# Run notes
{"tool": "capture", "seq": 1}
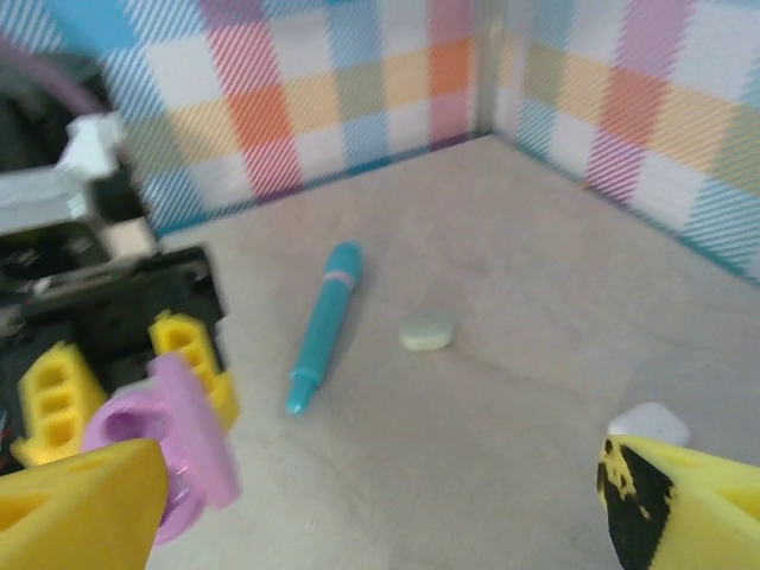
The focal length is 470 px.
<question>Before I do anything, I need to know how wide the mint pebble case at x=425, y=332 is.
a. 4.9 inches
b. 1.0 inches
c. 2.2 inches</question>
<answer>c. 2.2 inches</answer>
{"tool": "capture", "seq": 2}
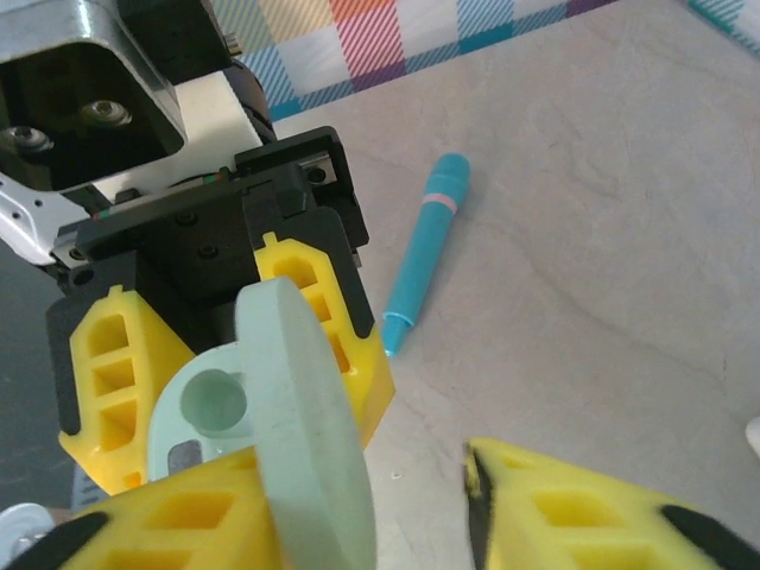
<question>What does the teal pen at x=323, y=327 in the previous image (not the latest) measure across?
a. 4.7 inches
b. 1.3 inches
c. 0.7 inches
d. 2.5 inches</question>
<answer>b. 1.3 inches</answer>
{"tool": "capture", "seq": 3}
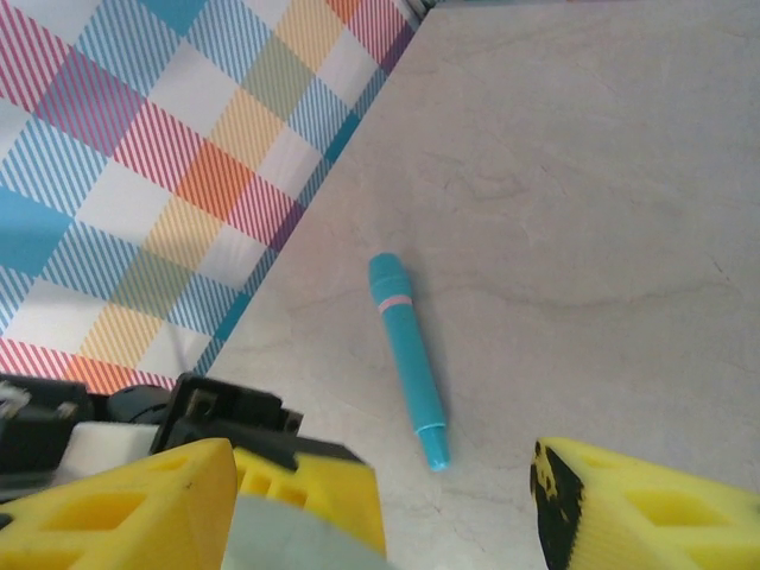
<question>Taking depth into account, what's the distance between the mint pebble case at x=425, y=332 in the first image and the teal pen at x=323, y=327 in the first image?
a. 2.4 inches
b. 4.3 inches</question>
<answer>b. 4.3 inches</answer>
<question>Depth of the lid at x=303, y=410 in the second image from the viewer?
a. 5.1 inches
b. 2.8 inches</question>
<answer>b. 2.8 inches</answer>
